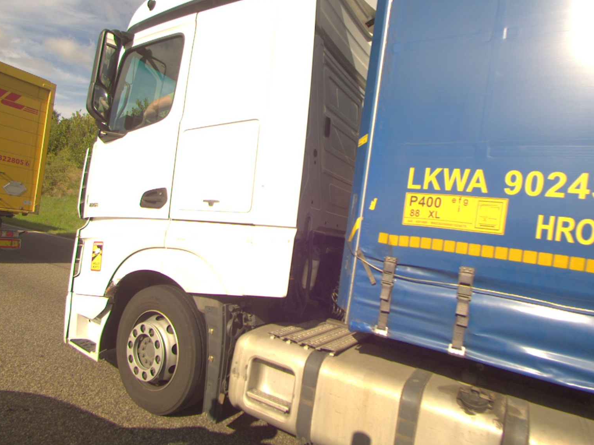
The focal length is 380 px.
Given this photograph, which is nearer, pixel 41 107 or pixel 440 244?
pixel 440 244

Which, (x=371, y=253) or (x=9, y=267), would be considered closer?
(x=371, y=253)

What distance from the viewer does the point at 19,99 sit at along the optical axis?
8.07 meters

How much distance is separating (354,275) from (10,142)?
8.83m

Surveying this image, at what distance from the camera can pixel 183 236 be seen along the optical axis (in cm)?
290

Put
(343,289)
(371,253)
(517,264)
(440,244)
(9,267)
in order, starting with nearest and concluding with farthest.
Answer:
(517,264) < (440,244) < (371,253) < (343,289) < (9,267)

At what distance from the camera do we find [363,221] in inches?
81.8

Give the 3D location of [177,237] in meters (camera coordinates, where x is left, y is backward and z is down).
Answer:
(0.87, -2.80, 0.10)

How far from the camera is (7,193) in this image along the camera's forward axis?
8.04 m

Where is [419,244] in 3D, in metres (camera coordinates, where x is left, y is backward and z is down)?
(-0.67, -2.10, 0.12)

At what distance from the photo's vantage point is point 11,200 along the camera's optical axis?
8125 millimetres

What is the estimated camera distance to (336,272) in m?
4.61

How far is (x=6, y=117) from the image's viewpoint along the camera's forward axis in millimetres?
7886

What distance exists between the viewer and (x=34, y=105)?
8309 mm

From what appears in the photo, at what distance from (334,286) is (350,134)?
5.53 ft

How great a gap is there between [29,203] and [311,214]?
8.17 meters

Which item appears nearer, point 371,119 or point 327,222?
point 371,119

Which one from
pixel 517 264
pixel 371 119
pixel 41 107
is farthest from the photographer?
pixel 41 107

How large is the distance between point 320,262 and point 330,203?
62 cm

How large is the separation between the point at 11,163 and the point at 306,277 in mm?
8354

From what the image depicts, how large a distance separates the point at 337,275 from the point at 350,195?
0.91 meters

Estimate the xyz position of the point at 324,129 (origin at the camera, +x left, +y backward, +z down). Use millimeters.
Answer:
(-222, -3054, -703)

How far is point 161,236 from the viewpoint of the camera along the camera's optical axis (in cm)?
290
